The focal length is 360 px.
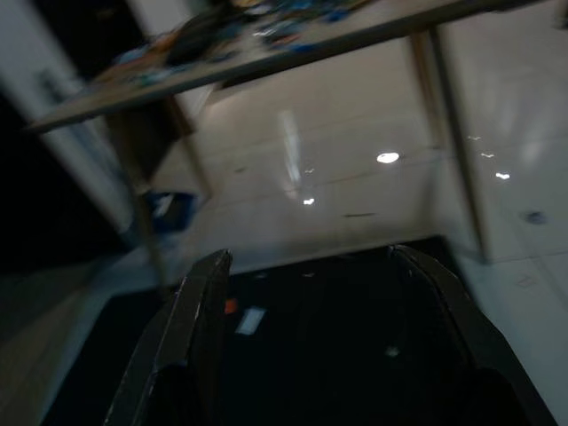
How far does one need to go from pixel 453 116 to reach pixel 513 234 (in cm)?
44.3

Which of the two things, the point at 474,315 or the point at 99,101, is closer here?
the point at 474,315

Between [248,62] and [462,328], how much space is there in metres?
0.764

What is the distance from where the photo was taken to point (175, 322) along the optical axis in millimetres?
76

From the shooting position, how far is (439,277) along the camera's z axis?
8.7 cm

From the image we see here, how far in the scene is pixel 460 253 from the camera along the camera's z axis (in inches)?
41.83

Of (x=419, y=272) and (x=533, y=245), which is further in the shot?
(x=533, y=245)

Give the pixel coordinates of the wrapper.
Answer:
(231,306)

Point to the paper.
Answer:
(251, 319)

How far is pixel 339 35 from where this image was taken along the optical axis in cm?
70.2

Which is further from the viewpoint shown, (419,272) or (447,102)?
(447,102)

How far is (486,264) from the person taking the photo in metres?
1.008

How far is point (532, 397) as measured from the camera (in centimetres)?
6.3

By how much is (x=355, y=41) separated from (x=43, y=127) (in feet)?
2.660

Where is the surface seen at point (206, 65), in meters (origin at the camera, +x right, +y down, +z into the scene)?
(-0.178, -0.331, 0.838)

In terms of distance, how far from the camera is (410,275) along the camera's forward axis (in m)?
0.095

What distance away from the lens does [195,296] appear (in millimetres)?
83

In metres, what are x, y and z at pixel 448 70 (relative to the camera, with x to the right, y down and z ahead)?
(0.379, -0.314, 0.824)

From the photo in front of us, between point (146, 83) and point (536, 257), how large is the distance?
112.1cm
